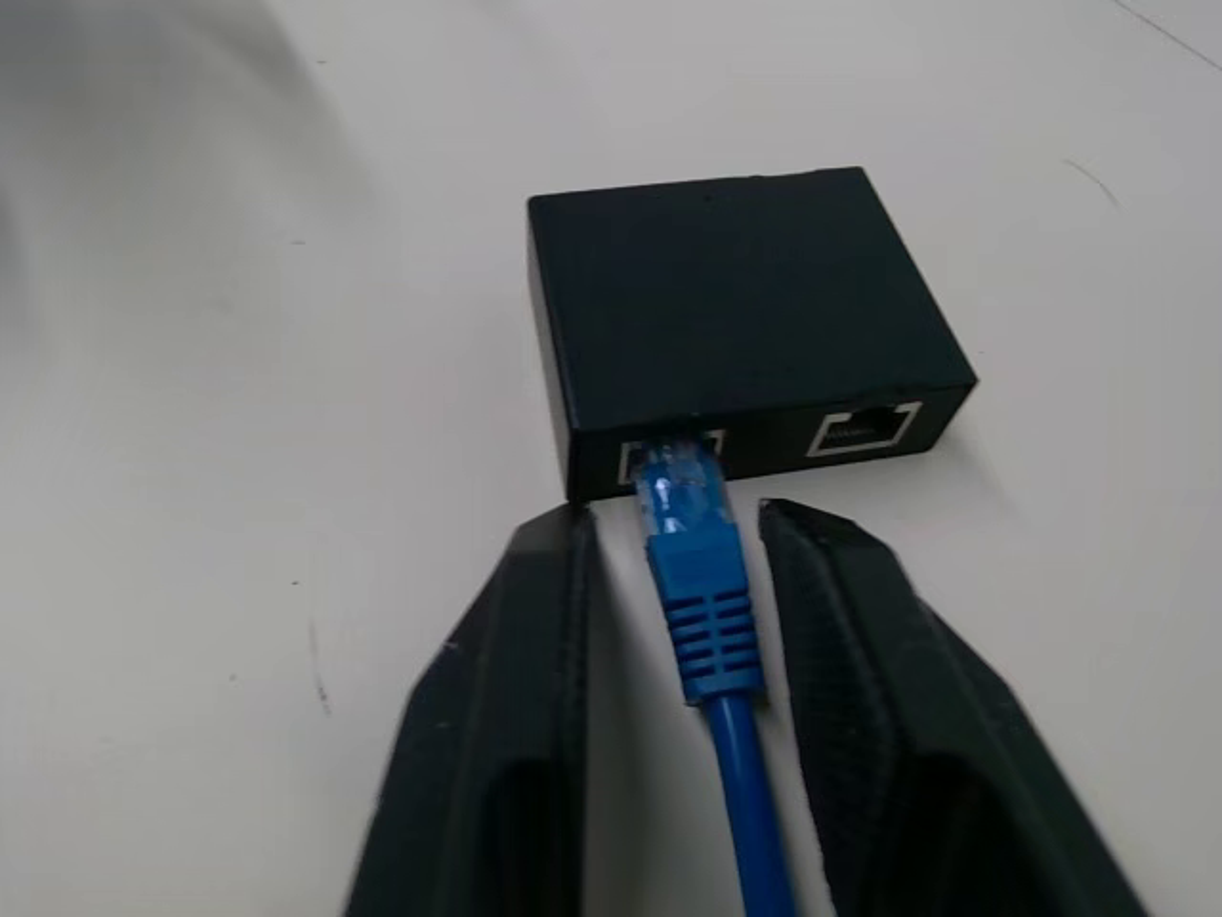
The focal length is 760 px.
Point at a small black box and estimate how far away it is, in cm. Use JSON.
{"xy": [757, 316], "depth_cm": 10.5}
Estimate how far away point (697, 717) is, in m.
0.10
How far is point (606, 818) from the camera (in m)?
0.09
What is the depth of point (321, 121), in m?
0.15
